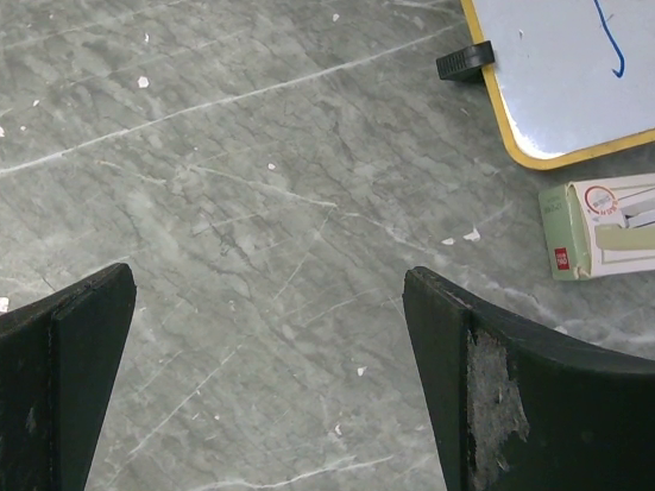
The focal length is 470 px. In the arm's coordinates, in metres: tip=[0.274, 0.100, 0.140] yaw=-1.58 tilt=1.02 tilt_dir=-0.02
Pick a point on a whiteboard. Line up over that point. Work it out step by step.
Whiteboard: at (566, 10)
Spot straight below the gripper: (277, 275)
Error right in the image ≈ 0.158 m
Error up in the image ≈ 0.143 m
Image right, in the arm's axes = (cos(yaw), sin(yaw)) = (cos(-1.58), sin(-1.58)) = (-0.009, -1.000)
Image up, in the arm's axes = (-sin(yaw), cos(yaw)) = (1.000, -0.009)
Move = error right × image right + error up × image up = 0.158 × (-0.009, -1.000) + 0.143 × (1.000, -0.009) = (0.142, -0.159) m
Goal = tip + move = (0.274, 0.100) + (0.142, -0.159) = (0.416, -0.059) m
Distance to move = √(0.142² + (-0.159)²) = 0.213 m
Already lined up (within 0.02 m)? 0.213 ≥ 0.02, so no
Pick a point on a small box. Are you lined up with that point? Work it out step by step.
Small box: at (600, 221)
Spot straight below the gripper: (277, 275)
Error right in the image ≈ 0.176 m
Error up in the image ≈ 0.029 m
Image right, in the arm's axes = (cos(yaw), sin(yaw)) = (cos(-1.58), sin(-1.58)) = (-0.009, -1.000)
Image up, in the arm's axes = (-sin(yaw), cos(yaw)) = (1.000, -0.009)
Move = error right × image right + error up × image up = 0.176 × (-0.009, -1.000) + 0.029 × (1.000, -0.009) = (0.027, -0.176) m
Goal = tip + move = (0.274, 0.100) + (0.027, -0.176) = (0.301, -0.076) m
Distance to move = √(0.027² + (-0.176)²) = 0.178 m
Lined up (within 0.02 m)? 0.178 ≥ 0.02, so no
